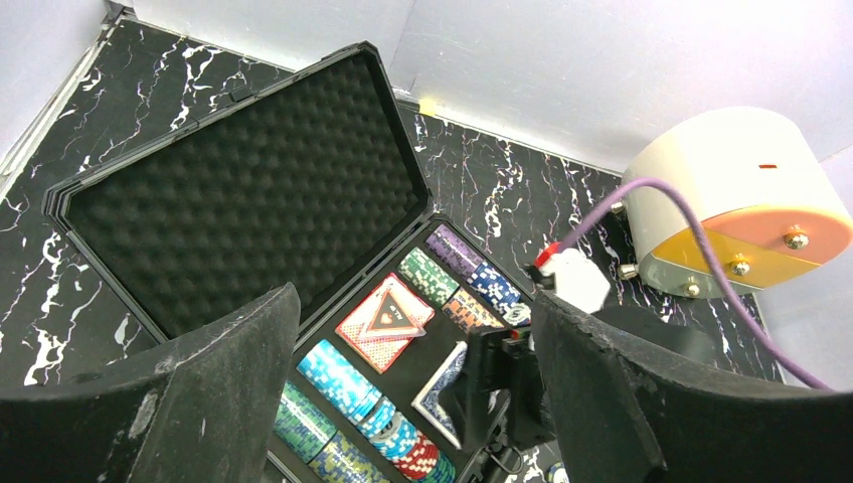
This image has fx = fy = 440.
Along the direction of approach, how far does the lid at [265, 200] lie ahead of the tips? No need to be exact. 214 mm.
How much left-right adjustment before the fingers are lined up with the lid at [265, 200]? No need to be exact. Left 143 mm.
